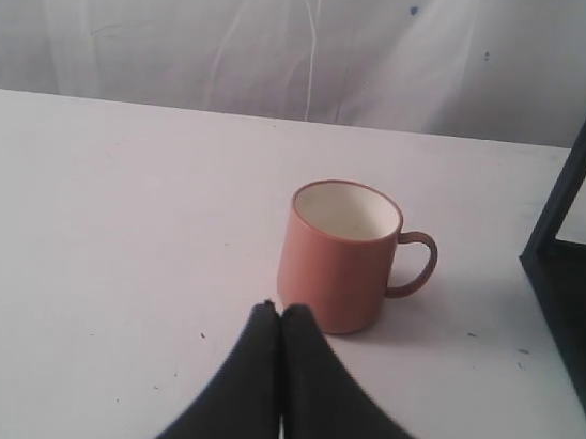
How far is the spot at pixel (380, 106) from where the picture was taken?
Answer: around 79.2cm
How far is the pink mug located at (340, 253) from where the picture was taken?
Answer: around 35.1cm
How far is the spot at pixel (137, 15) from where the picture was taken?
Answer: around 71.3cm
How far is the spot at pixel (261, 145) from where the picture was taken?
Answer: around 64.4cm
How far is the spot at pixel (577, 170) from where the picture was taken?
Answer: around 44.6cm
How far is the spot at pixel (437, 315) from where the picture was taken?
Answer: around 43.5cm
